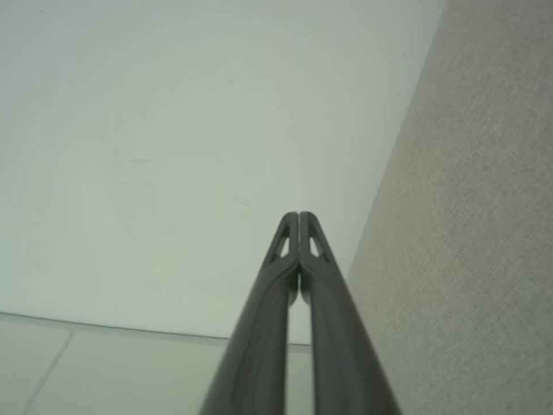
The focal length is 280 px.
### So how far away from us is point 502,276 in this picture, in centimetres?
roughly 16.7 cm

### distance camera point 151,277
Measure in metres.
roughly 0.885 m

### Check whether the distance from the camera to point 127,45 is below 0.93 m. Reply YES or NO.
YES

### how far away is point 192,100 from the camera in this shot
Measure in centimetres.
roughly 59.6 cm

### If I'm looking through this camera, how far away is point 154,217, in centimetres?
roughly 78.5 cm

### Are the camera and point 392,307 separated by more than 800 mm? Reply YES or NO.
NO

